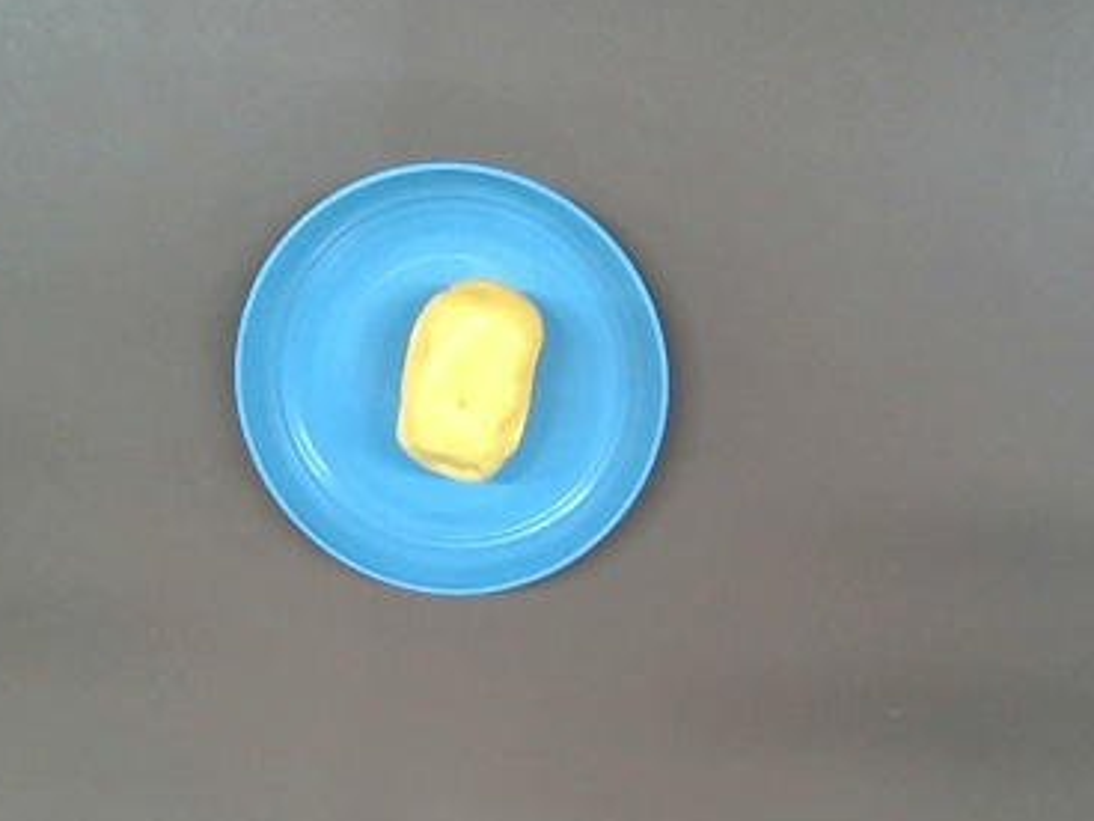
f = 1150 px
estimated width of the plate near (x=340, y=290): 0.20 m.
